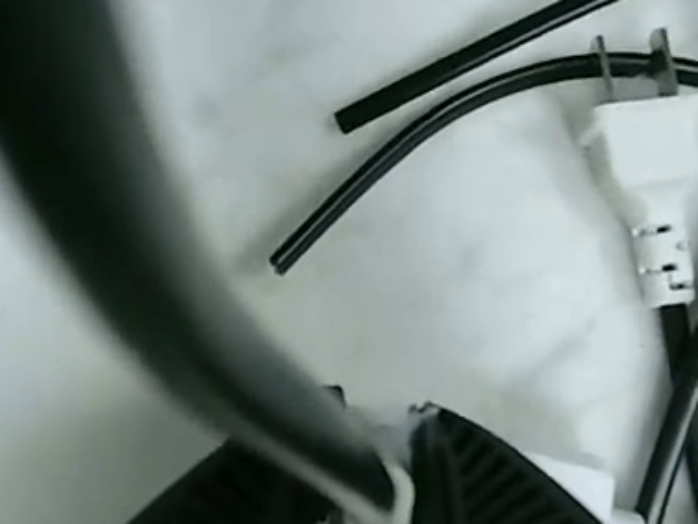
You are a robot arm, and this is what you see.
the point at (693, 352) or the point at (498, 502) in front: The point at (498, 502)
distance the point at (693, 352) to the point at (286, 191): 3.1 in
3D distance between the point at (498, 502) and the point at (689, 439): 2.4 in
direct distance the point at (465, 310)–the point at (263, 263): 1.5 in
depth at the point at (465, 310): 6.0 in
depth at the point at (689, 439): 5.8 in
